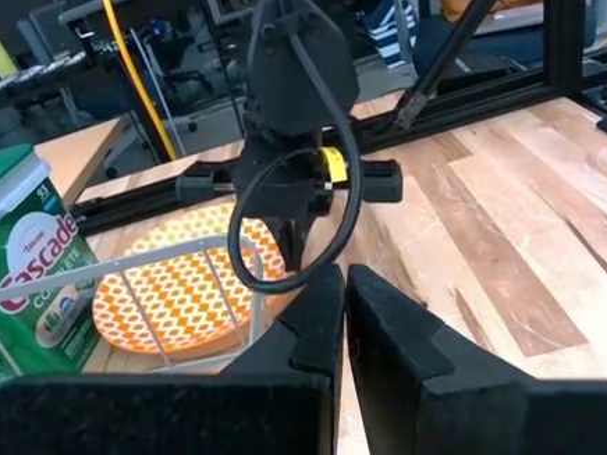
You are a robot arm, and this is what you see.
Is the orange patterned plate @ <173, 283> still farther away than 0.19 metres along the line the tool tip is pointing? True or false? -> True
What's the left-right separation from the fingertips to the orange patterned plate @ <173, 283>? Tell me briefly. -> It's 0.125 metres left.
